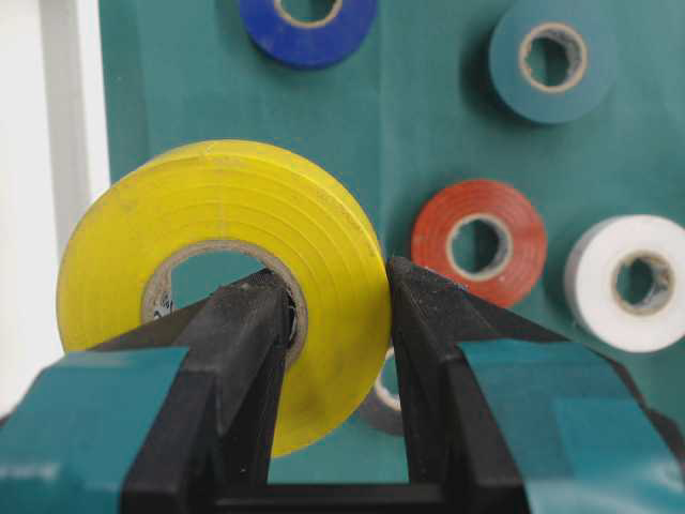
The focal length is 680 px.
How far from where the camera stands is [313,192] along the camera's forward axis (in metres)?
0.142

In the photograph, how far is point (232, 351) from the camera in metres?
0.102

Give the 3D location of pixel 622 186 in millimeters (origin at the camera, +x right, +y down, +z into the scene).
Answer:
(168, -38, 394)

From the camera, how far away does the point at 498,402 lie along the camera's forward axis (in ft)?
0.286

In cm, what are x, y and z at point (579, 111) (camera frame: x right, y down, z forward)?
(13.5, -7.6, 37.1)

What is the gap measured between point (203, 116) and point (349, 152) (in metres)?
0.084

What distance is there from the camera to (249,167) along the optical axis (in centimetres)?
13.9

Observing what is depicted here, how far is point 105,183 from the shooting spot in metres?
0.341

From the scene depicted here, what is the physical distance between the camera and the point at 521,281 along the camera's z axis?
37.4 centimetres

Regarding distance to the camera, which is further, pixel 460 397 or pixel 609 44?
pixel 609 44

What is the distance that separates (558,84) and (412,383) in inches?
12.08

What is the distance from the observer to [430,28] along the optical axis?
0.384m

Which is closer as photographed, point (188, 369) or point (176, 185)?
point (188, 369)

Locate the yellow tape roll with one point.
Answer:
[226, 278]

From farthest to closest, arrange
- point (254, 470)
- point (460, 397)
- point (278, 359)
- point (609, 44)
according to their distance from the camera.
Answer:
1. point (609, 44)
2. point (278, 359)
3. point (254, 470)
4. point (460, 397)

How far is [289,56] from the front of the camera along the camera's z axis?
364 mm

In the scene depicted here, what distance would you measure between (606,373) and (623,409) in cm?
1.2

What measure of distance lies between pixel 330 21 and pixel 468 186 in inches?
4.54
